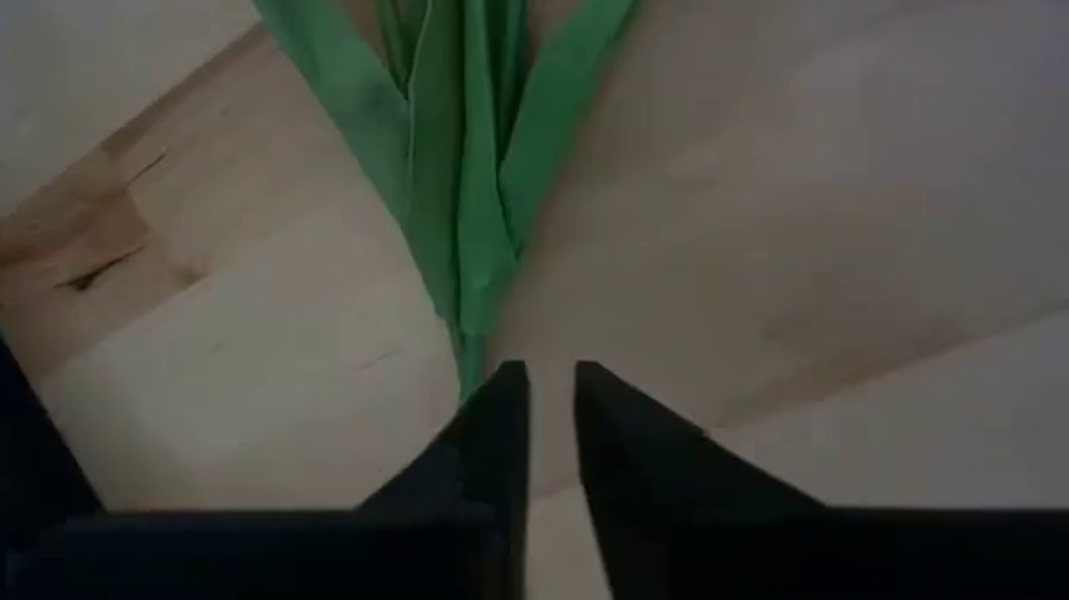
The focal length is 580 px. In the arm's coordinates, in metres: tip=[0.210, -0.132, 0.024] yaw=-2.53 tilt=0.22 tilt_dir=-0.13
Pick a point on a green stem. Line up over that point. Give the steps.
Green stem: pixel (464, 190)
Where the gripper would land: (566, 327)
Gap right in the picture ≈ -0.023 m
Gap up in the picture ≈ 0.035 m
Picture right, in the arm's axes = (cos(yaw), sin(yaw)) = (cos(-2.53), sin(-2.53)) = (-0.819, -0.574)
Picture up, in the arm's axes = (-sin(yaw), cos(yaw)) = (0.574, -0.819)
Move = gap right · picture right + gap up · picture up = -0.023 · (-0.819, -0.574) + 0.035 · (0.574, -0.819) = (0.039, -0.015) m
Goal = tip + move = (0.210, -0.132) + (0.039, -0.015) = (0.249, -0.147) m
Distance to move = √(0.039² + (-0.015)²) = 0.042 m
Lined up to begin with (within 0.02 m)? 0.042 ≥ 0.02, so no
